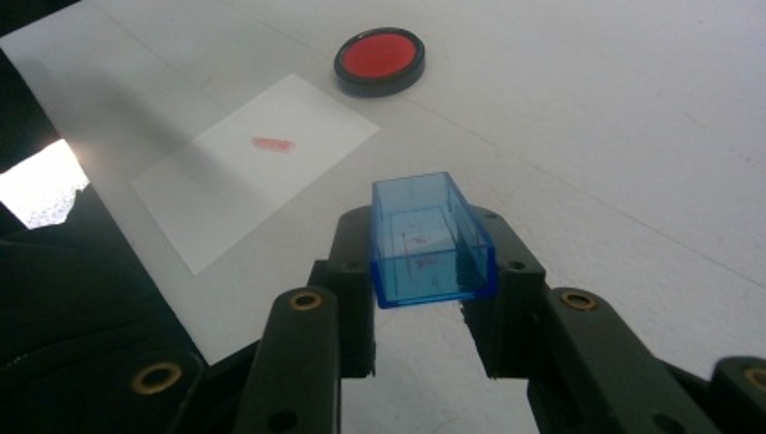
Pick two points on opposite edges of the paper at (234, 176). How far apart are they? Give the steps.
Actual size ~ 14.6 cm
Edge pixels: (161, 229), (338, 103)
Size in the image = sqrt((338 - 161)**2 + (229 - 103)**2) = 217 px
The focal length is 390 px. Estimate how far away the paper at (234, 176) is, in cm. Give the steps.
Distance = focal length * actual size / size in the image = 390 * 14.6 / 217 = 26.2 cm
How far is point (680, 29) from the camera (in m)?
0.28
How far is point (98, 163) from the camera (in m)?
0.29
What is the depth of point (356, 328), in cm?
7.7
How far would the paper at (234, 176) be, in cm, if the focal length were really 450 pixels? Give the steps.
Distance = focal length * actual size / size in the image = 450 * 14.6 / 217 = 30.3 cm
